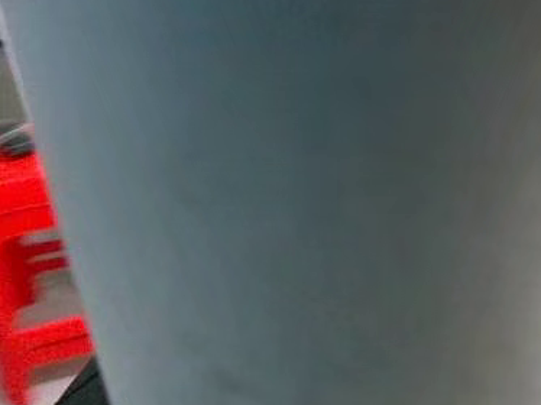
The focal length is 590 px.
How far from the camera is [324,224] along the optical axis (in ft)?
0.15

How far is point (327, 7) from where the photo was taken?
4.0 cm

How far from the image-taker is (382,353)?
0.168ft

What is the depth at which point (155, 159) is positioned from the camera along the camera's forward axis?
1.90 inches

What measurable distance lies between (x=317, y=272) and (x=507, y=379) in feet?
0.07

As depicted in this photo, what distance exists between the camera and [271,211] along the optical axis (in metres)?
0.05

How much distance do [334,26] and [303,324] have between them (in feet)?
0.08

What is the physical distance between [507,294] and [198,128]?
0.094 ft

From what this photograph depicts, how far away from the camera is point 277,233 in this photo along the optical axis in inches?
1.87

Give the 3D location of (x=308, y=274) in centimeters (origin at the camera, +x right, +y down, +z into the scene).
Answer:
(0.3, 0.6, 4.9)

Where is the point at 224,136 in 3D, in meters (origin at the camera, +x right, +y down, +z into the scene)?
(-0.004, -0.005, 0.045)

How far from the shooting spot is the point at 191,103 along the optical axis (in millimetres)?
45

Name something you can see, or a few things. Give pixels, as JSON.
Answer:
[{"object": "red plastic stool", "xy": [20, 256]}]

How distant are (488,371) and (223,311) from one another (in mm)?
24

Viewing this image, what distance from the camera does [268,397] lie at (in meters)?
0.06
